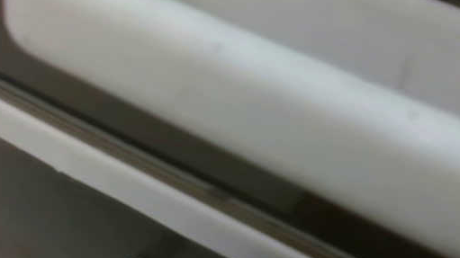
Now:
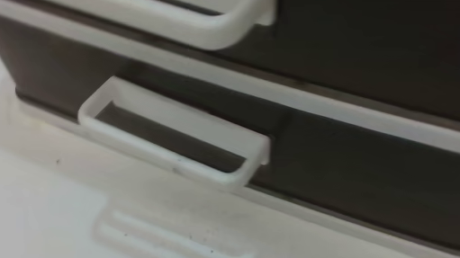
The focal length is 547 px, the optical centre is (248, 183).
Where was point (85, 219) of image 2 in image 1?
out of view
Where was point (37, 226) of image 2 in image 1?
out of view
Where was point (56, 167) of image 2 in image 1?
out of view
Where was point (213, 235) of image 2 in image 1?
out of view
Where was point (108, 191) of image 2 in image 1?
out of view
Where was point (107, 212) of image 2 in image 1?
out of view
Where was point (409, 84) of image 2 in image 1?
out of view
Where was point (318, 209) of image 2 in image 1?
out of view
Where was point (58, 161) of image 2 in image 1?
out of view
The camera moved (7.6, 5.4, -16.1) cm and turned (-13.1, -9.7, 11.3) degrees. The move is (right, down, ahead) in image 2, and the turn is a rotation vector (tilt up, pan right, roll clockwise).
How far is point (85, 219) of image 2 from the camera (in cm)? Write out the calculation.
In image 1: out of view, so can't triangulate
Estimated depth: about 33.3 cm
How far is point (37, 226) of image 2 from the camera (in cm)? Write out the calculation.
In image 1: out of view, so can't triangulate
Estimated depth: about 33.3 cm
